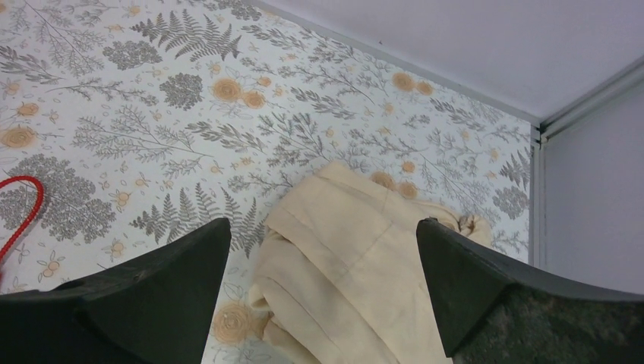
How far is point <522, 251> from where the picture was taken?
Close to 49 cm.
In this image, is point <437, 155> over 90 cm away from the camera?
No
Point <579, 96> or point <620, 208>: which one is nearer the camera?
It looks like point <620, 208> is nearer.
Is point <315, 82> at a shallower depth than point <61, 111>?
No
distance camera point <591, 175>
50 cm or so.
